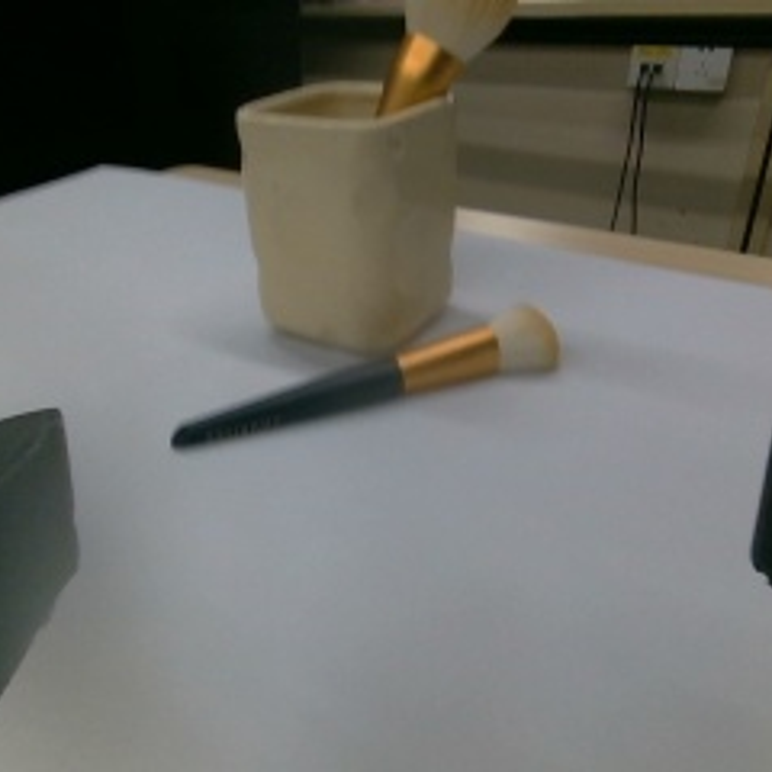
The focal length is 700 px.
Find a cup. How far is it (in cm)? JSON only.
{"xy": [349, 172], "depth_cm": 28.2}
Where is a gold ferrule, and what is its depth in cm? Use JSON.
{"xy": [422, 72], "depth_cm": 30.3}
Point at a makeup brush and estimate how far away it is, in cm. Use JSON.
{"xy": [509, 345], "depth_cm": 30.5}
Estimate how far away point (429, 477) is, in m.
0.257
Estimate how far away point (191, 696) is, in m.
0.185
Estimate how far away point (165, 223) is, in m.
0.522
